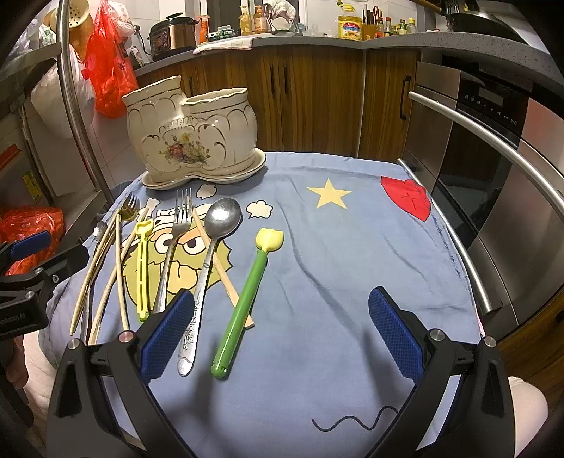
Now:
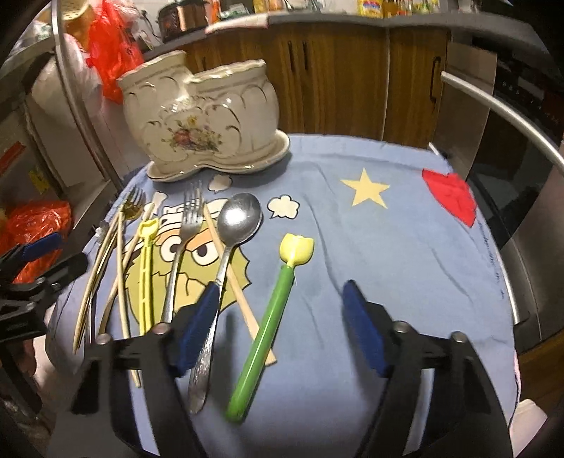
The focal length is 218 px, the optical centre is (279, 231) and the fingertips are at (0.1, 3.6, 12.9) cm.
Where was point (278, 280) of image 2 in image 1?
[254, 263]
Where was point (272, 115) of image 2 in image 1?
[251, 135]
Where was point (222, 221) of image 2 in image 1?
[208, 220]
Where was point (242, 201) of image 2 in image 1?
[225, 204]
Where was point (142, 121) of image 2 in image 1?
[143, 134]
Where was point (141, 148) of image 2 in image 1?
[140, 159]
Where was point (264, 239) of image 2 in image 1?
[243, 233]
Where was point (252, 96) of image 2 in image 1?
[236, 118]
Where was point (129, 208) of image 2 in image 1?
[126, 210]
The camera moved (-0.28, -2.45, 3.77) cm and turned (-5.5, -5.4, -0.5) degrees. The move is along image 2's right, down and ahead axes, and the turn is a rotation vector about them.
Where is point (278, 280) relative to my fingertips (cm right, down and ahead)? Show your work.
Same point in image 1: (254, 263)
Lens distortion: small
Corrected for the turn = (254, 263) rotated by (5.5, 5.4, 0.5) degrees = (275, 242)
Parallax in y = 242 - 280 = -38 px
Pixels from centre = 242 - 231 = 11 px
Depth = (focal length * move down - pixels from centre * move ahead) / parallax = (218 * (-2.45) - 11 * 3.77) / (-38) = (-534.1 - 41.47) / (-38) = -575.57 / (-38) = 15.1 cm
Right of the camera = (x - centre x) * depth / focal length = (278 - 279) * 15.1 / 218 = -0.1 cm
Down from the camera = (y - centre y) * depth / focal length = (280 - 231) * 15.1 / 218 = 3.4 cm
Offset = (right, down, depth) - fingertips = (-0.1, 3.4, 15.1) - (0.1, 3.6, 12.9) = (-0.2, -0.2, 2.2) cm
Between the fingers? no
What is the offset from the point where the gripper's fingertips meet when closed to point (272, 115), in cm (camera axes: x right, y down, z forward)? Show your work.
Same point in image 1: (251, 135)
Lens distortion: too large to triangulate
Depth by eye ≈ 19.1 cm
Right of the camera ≈ -0.7 cm
Down from the camera ≈ -11.3 cm
Offset = (right, down, depth) - fingertips = (-0.7, -11.3, 19.1) - (0.1, 3.6, 12.9) = (-0.8, -14.9, 6.2) cm
Between the fingers? no
